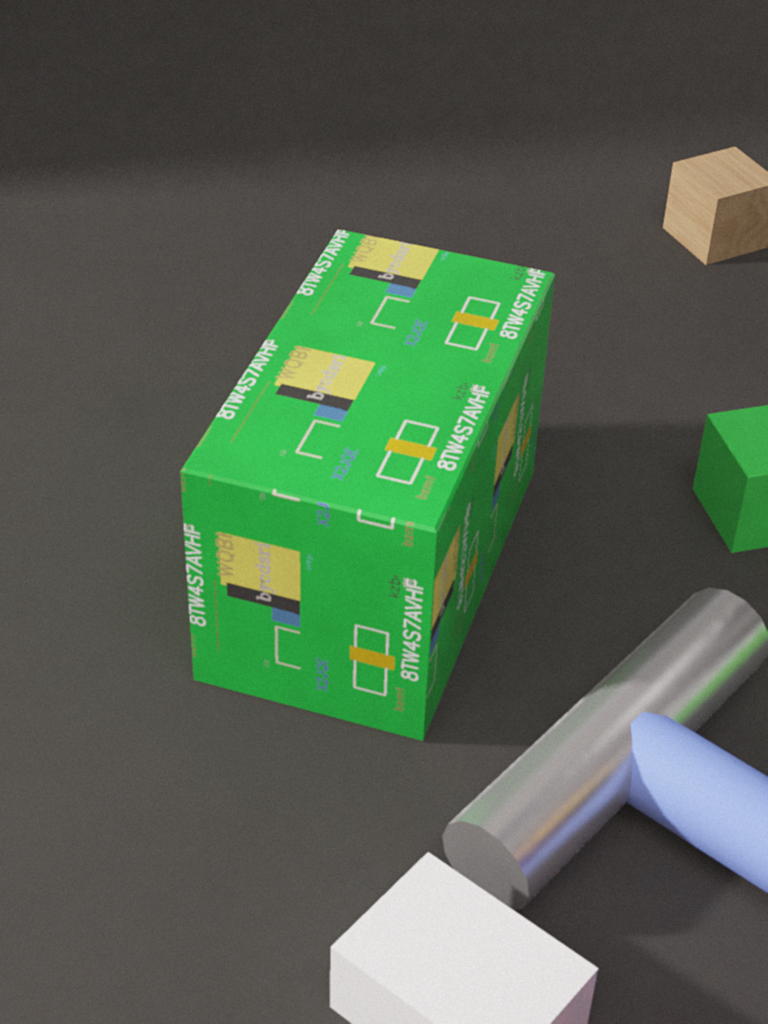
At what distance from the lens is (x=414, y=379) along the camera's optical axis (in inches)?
18.24

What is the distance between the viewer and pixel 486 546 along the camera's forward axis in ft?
1.633

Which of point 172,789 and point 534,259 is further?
point 534,259

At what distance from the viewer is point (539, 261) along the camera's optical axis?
648 millimetres

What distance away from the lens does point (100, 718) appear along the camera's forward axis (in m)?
0.473

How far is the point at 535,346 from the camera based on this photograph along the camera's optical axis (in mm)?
500

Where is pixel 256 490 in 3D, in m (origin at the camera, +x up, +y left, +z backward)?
(0.005, 0.032, -0.429)

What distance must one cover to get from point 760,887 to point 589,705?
0.062 metres

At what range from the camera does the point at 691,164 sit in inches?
25.55

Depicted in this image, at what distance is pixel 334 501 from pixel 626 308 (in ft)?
0.773

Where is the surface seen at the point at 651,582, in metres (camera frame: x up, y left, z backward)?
(-0.021, -0.080, -0.520)

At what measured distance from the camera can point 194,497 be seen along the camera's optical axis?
1.436 ft

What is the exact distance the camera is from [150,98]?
73.3cm

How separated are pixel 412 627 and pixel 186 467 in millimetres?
70

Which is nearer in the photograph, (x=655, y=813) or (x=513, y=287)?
(x=655, y=813)

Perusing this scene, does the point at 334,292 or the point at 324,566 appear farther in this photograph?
the point at 334,292

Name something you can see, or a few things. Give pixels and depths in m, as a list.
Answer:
- box [366,481]: 0.431 m

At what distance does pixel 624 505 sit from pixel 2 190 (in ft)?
0.939
